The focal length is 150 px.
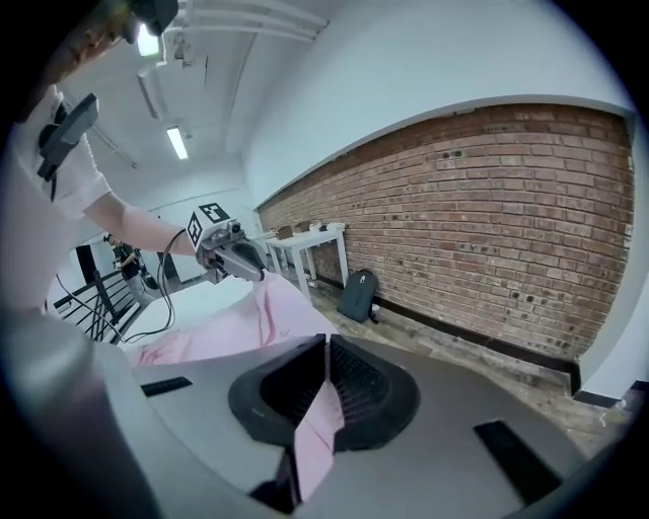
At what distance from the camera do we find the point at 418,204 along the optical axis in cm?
87.0

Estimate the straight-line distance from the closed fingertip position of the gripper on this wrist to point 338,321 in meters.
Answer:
1.34

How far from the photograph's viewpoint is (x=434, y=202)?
0.78 metres

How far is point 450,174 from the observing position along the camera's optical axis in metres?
0.65

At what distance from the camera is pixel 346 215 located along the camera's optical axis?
1.42 metres

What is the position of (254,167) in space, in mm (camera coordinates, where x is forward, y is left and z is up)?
(2736, 1561, 1995)

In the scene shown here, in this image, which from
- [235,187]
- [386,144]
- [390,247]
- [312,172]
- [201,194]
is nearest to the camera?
[386,144]

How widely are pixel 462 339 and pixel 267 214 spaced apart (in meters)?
3.83

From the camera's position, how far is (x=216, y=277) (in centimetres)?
28.7

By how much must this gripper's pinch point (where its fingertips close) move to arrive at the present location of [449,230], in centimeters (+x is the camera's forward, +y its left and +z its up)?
(66.0, -73.5, 24.4)

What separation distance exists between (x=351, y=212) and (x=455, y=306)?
113.1 cm

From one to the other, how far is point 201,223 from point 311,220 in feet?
5.68

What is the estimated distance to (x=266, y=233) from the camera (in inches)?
118.57

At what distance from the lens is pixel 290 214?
7.734 ft

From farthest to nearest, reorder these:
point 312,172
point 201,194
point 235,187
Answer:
point 235,187 → point 201,194 → point 312,172

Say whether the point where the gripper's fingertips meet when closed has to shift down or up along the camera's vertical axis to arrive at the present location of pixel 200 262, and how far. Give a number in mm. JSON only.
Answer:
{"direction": "up", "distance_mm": 54}

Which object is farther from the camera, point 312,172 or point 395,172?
point 312,172

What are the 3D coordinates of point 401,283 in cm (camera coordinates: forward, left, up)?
(117.1, -59.4, -17.1)

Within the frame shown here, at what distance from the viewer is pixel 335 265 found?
5.952 ft

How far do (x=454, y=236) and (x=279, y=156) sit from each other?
7.155 ft

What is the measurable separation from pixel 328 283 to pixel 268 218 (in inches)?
90.41

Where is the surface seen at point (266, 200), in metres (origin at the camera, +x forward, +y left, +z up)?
(2.818, 1.241, 1.247)

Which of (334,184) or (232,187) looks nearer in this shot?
(334,184)

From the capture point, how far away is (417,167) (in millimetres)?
783

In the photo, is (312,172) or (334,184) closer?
(334,184)

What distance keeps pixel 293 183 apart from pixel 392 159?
4.915ft

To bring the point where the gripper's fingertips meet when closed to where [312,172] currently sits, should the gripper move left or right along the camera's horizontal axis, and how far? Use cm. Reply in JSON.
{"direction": "left", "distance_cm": 16.7}
